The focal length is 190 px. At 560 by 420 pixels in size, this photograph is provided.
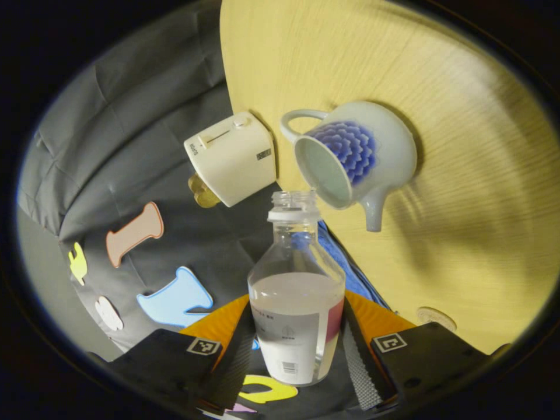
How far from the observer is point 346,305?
10.4 centimetres

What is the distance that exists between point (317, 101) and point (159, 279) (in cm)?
64.6

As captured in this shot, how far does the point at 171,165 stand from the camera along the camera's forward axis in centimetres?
44.3

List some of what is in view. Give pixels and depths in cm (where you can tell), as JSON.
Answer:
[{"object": "round disc", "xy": [436, 317]}, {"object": "water bottle", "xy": [297, 291]}, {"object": "toaster", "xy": [231, 156], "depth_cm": 31.1}, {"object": "counter", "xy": [472, 245]}, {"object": "teapot", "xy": [356, 154]}]

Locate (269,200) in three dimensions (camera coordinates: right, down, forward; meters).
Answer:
(-0.032, -0.031, 0.552)

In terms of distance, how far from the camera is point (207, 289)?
0.47 metres

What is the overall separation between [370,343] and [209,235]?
52.0cm

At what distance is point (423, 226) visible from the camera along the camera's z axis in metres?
0.14

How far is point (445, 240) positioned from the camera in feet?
0.39

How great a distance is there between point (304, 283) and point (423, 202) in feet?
0.42

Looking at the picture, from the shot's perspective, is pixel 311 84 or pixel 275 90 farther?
pixel 275 90

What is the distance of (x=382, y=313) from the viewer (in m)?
0.08

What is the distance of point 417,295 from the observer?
7.85 inches

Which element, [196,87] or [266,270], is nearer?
[266,270]

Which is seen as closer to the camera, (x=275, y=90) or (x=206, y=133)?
(x=275, y=90)

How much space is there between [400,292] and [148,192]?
673 mm

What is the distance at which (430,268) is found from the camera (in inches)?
6.11

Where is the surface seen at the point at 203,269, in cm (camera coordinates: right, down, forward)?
(-22.5, 19.6, 48.8)
